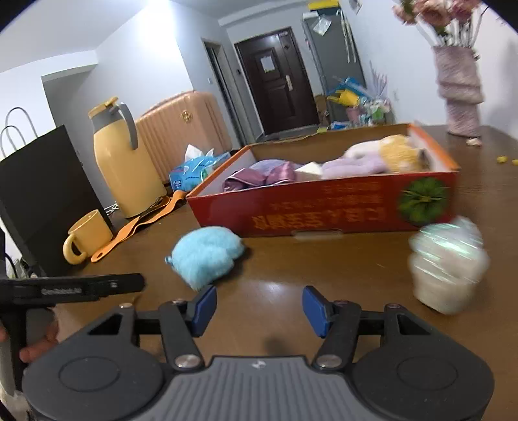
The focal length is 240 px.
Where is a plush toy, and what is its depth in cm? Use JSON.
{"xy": [204, 256], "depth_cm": 24.9}
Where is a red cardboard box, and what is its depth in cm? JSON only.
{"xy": [382, 202], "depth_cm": 21.9}
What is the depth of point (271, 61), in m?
3.69
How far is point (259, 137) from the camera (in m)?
4.43
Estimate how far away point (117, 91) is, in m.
2.44
